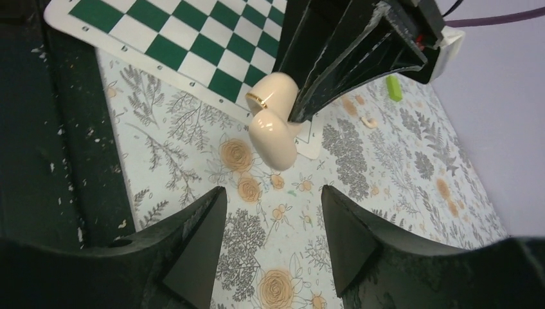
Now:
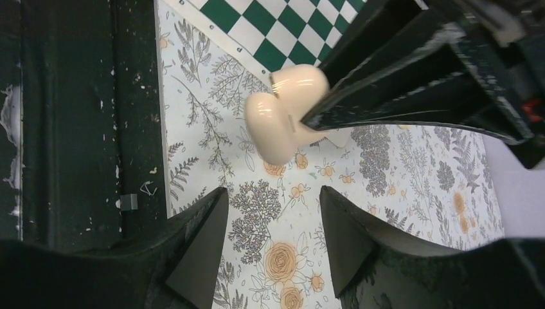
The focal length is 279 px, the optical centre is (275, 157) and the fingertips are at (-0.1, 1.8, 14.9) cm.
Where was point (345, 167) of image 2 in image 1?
[323, 177]
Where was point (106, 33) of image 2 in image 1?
[47, 93]
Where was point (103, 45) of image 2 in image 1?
[46, 106]
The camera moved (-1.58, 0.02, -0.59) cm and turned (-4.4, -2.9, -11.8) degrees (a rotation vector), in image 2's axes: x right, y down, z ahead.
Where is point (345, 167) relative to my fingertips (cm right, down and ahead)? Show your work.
In image 1: (323, 177)
Lens distortion: small
Corrected for the turn = (323, 177) rotated by (4.4, 2.9, 11.8) degrees = (334, 167)
Disparity in x = 334 − 345 = -11 px
Pixels from centre = 334 − 275 = 59 px
Depth = (focal length × move right − pixels from centre × move ahead) / disparity = (279 × (-1.58) − 59 × (-0.59)) / (-11) = (-440.82 − (-34.81)) / (-11) = -406.01 / (-11) = 36.9 cm
Right of the camera = (x − centre x) × depth / focal length = (345 − 275) × 36.9 / 279 = 9.3 cm
Down from the camera = (y − centre y) × depth / focal length = (167 − 157) × 36.9 / 279 = 1.3 cm
Offset = (right, down, depth) − fingertips = (9.3, 1.3, 36.9) − (-0.1, 1.8, 14.9) = (9.4, -0.5, 22.0) cm
Between the fingers? no
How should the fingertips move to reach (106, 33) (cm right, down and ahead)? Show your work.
In image 1: (47, 93)
Lens distortion: small
Corrected for the turn = (47, 93) rotated by (4.4, 2.9, 11.8) degrees = (83, 29)
Disparity in x = 83 − 106 = -23 px
Pixels from centre = 83 − 275 = -192 px
Depth = (focal length × move right − pixels from centre × move ahead) / disparity = (279 × (-1.58) − (-192) × (-0.59)) / (-23) = (-440.82 − 113.28) / (-23) = -554.1 / (-23) = 24.1 cm
Right of the camera ≈ -14.8 cm
Down from the camera ≈ -10.9 cm
Offset = (right, down, depth) − fingertips = (-14.8, -10.9, 24.1) − (-0.1, 1.8, 14.9) = (-14.7, -12.7, 9.2) cm
Between the fingers? no
